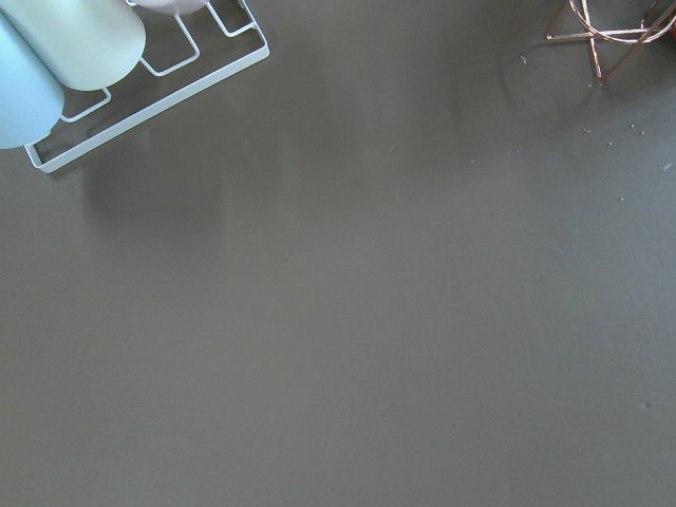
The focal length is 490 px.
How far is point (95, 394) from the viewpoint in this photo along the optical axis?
39.9cm

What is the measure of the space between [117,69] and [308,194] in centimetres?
16.9

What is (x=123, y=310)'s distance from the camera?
1.344 ft

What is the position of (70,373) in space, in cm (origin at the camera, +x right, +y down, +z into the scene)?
(-22.0, 9.6, 40.3)

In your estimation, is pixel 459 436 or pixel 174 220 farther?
pixel 174 220

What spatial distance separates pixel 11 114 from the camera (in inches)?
12.75

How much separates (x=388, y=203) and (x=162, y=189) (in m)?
0.195

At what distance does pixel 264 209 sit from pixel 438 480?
0.257m

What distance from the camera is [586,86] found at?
425mm

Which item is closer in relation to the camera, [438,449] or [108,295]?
[438,449]

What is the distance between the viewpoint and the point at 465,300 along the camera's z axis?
399 mm

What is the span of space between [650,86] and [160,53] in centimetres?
43.3

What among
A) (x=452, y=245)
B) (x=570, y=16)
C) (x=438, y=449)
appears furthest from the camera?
(x=570, y=16)

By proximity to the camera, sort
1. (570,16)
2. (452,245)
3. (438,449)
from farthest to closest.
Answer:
(570,16) > (452,245) > (438,449)

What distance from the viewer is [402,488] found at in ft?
1.239

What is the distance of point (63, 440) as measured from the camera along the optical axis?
394 millimetres

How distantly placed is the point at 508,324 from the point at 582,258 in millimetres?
83

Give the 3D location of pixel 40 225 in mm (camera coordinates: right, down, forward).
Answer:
(-258, -27, 425)

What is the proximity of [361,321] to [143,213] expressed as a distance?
209mm

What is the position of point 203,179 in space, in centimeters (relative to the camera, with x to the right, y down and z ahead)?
(-11.7, -6.7, 42.6)

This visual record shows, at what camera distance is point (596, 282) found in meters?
0.397

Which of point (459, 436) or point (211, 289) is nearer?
point (459, 436)

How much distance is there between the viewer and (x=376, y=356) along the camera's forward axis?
39.5 centimetres
